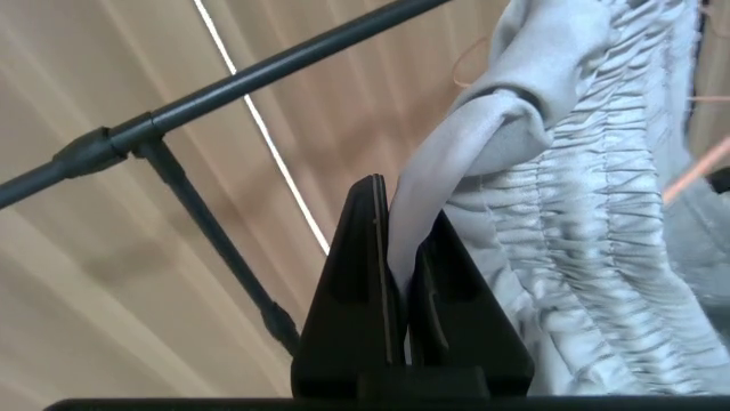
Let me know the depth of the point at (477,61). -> Approximately 0.678 m.
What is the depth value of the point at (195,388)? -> Roughly 0.780 m from the viewpoint.
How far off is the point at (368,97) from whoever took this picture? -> The camera is 0.613 m from the point at (368,97).
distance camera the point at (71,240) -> It's 0.554 m away.
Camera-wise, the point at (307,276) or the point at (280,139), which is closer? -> The point at (280,139) is nearer.
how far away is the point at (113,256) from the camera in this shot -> Estimated at 0.585 m.
